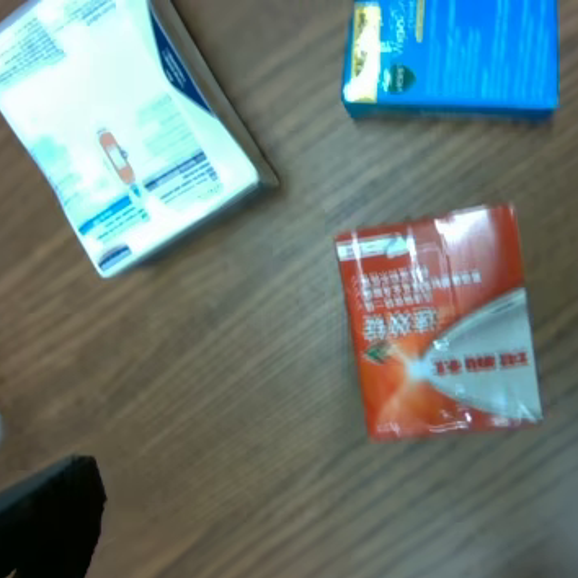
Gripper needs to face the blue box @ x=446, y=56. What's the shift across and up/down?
3.7 centimetres right and 6.9 centimetres up, then it's aligned.

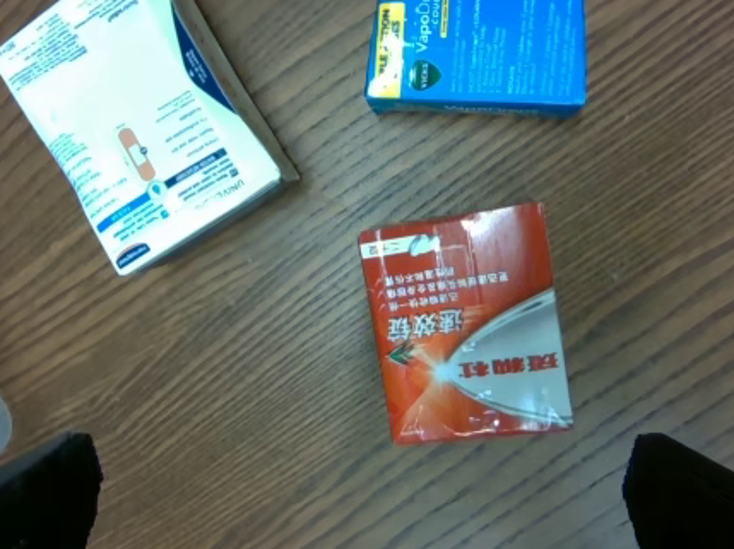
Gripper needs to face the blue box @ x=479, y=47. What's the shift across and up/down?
4.5 centimetres right and 5.8 centimetres up, then it's aligned.

